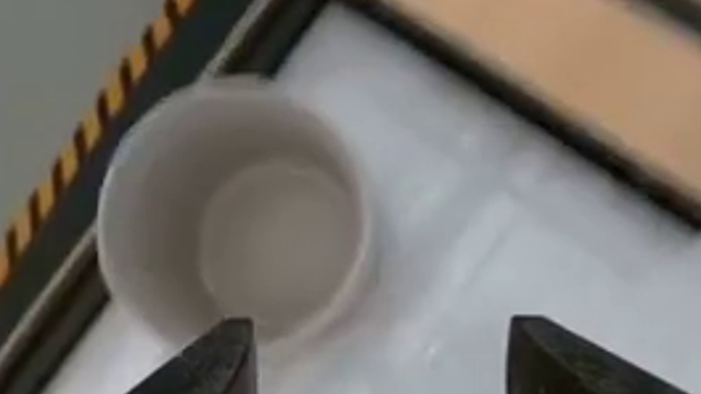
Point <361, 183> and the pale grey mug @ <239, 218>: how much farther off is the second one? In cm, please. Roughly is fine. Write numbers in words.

Nine centimetres.

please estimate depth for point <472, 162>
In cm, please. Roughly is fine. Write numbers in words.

Thirty-nine centimetres.

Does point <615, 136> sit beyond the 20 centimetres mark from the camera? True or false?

True.

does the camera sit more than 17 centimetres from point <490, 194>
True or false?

True.

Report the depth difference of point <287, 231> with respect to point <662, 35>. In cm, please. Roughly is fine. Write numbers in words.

Six centimetres.

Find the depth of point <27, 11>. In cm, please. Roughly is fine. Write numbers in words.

One hundred thirty-nine centimetres.

